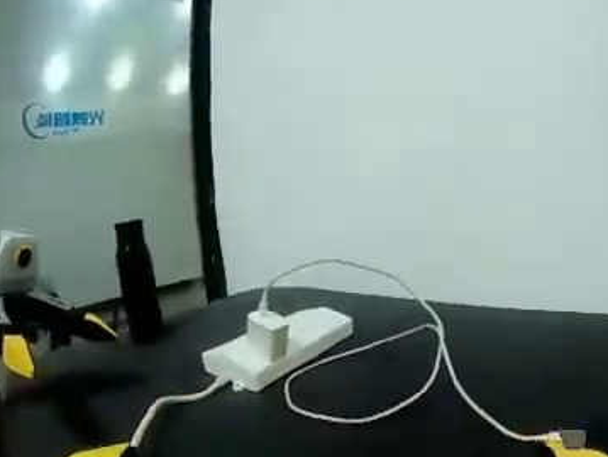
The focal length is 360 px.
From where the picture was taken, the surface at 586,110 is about 42.5 centimeters away.
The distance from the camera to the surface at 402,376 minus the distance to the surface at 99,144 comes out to -49.0 centimeters.
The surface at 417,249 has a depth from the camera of 67.3 centimeters.
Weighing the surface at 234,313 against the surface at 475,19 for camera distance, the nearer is the surface at 475,19.
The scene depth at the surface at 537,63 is 47.0 centimeters.
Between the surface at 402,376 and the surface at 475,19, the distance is 62.2 centimeters.
